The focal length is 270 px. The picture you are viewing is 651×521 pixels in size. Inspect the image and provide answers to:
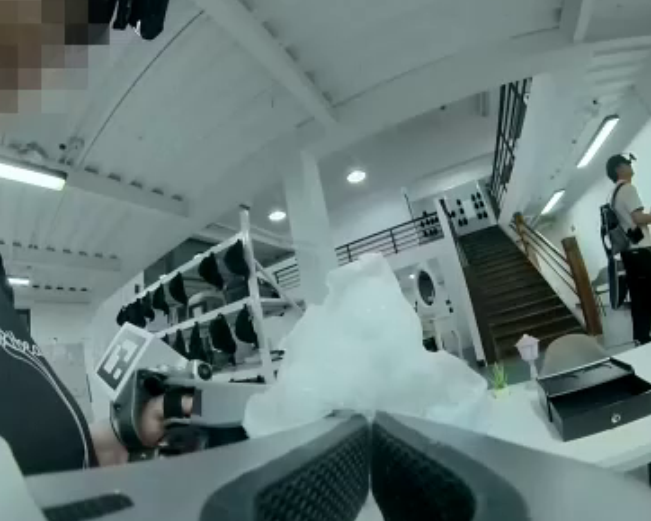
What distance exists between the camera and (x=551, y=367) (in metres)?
1.033

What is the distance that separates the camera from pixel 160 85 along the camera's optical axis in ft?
5.215

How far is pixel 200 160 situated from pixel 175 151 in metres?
0.248

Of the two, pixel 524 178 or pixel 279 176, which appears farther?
pixel 524 178

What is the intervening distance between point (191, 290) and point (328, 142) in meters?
1.575

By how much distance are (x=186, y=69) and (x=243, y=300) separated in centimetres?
154.5

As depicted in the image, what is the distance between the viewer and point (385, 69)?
5.869 ft

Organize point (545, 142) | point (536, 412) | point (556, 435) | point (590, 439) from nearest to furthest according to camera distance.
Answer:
1. point (590, 439)
2. point (556, 435)
3. point (536, 412)
4. point (545, 142)

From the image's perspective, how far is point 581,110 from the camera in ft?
6.781

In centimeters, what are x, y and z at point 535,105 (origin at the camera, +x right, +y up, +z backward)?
(219.4, 177.1, -222.0)

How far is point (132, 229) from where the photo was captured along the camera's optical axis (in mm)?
3001

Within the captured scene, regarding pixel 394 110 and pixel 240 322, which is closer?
pixel 240 322

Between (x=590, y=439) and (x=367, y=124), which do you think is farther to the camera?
(x=367, y=124)

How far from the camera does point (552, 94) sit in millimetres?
1878

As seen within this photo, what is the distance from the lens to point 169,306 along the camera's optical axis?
201.9 centimetres

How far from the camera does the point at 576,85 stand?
1724mm

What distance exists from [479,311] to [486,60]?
2.700 meters

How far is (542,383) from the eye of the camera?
0.551 meters

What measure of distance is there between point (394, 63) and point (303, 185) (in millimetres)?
1159

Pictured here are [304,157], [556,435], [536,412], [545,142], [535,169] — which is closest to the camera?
[556,435]

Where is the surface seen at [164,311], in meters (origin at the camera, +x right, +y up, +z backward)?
(-1.277, -0.382, -2.017)

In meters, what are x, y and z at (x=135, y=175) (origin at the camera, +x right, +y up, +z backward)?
(-1.784, 0.804, -2.314)

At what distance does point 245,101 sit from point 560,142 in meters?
3.727
